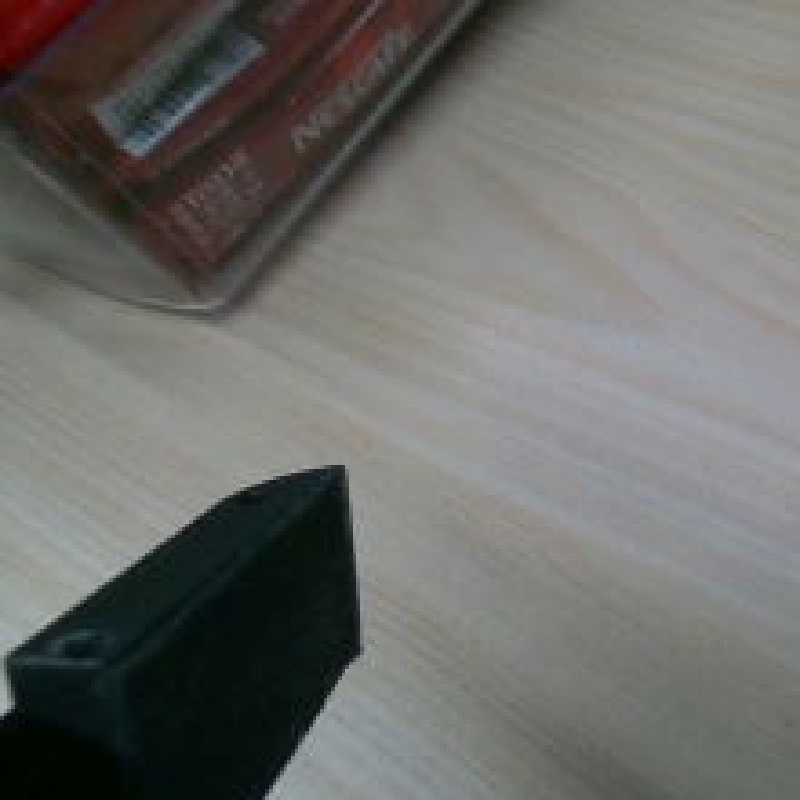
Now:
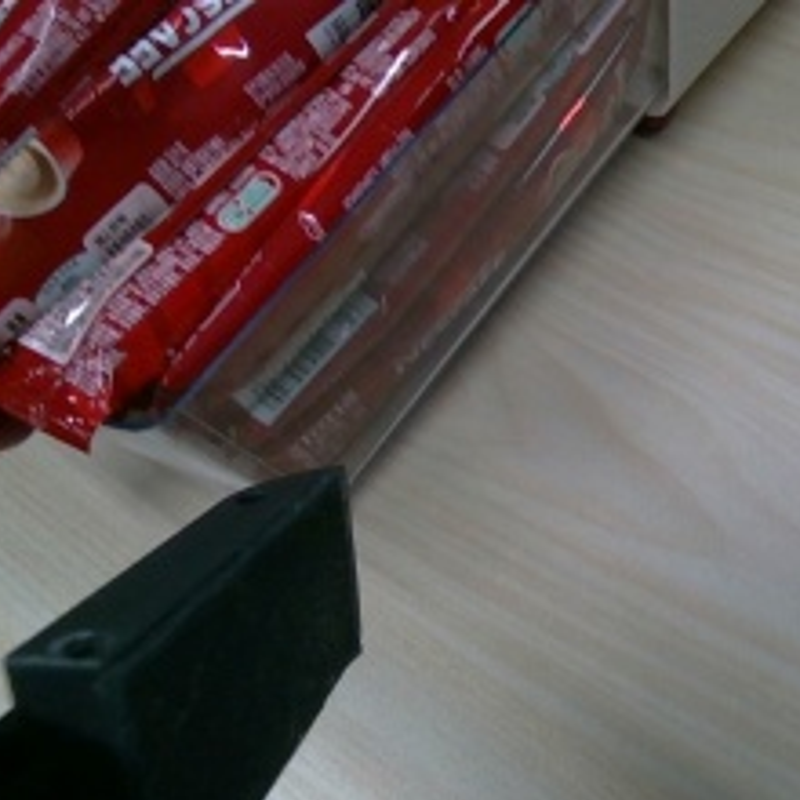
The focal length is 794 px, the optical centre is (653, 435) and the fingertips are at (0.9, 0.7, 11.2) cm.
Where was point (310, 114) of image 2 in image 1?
out of view
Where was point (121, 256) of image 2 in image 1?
out of view
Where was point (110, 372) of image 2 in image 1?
out of view
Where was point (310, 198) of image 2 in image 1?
out of view
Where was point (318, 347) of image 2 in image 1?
[192, 81]
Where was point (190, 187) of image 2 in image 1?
out of view
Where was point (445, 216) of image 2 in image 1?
out of view
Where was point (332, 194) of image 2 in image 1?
out of view
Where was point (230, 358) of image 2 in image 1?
[76, 40]
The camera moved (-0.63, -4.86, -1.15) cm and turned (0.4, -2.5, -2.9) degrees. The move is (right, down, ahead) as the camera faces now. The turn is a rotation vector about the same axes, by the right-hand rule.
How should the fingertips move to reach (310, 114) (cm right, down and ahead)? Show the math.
Match in image 1: out of view, so can't triangulate
Depth ≈ 14.9 cm
Right of the camera = (x - centre x) * depth / focal length = (310 - 653) * 14.9 / 794 = -6.4 cm
Down from the camera = (y - centre y) * depth / focal length = (114 - 435) * 14.9 / 794 = -6.0 cm
From the fingertips = (right, down, depth) - fingertips = (-6.4, -6.0, 14.9) - (0.9, 0.7, 11.2) = (-7.3, -6.7, 3.7) cm
Between the fingers? no
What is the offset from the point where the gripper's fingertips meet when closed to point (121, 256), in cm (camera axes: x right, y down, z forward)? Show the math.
Match in image 1: out of view, so can't triangulate
Depth ≈ 13.7 cm
Right of the camera = (x - centre x) * depth / focal length = (121 - 653) * 13.7 / 794 = -9.2 cm
Down from the camera = (y - centre y) * depth / focal length = (256 - 435) * 13.7 / 794 = -3.1 cm
From the fingertips = (right, down, depth) - fingertips = (-9.2, -3.1, 13.7) - (0.9, 0.7, 11.2) = (-10.1, -3.8, 2.5) cm
Between the fingers? no
